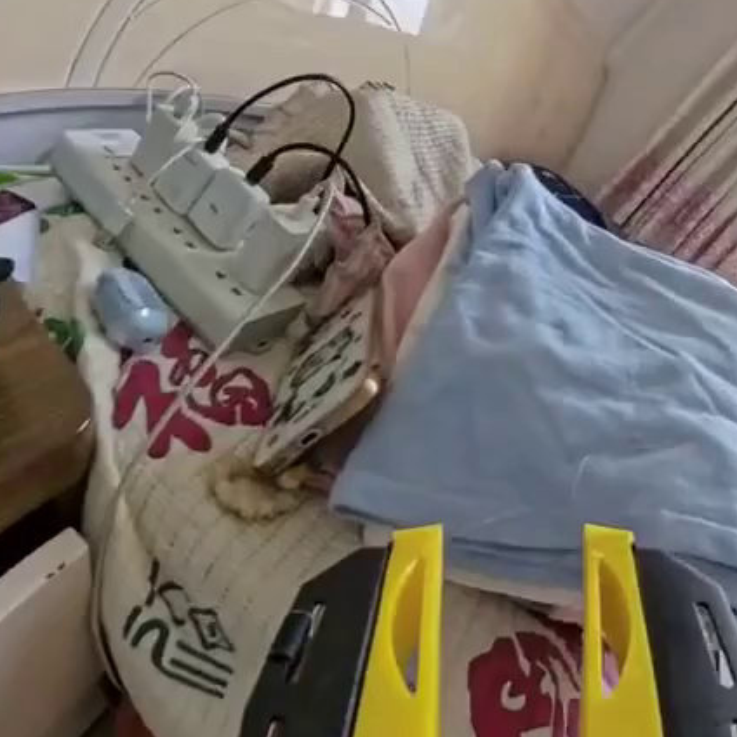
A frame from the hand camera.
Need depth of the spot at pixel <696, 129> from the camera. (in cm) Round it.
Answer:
154 cm.
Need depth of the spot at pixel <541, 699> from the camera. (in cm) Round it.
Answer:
24 cm.
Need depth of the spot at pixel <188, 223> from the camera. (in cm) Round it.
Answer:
42 cm.
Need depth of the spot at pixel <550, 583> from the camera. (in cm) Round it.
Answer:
25 cm.
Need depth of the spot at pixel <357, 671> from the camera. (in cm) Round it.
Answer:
7 cm.
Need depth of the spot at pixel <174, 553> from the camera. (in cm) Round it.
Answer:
27 cm.
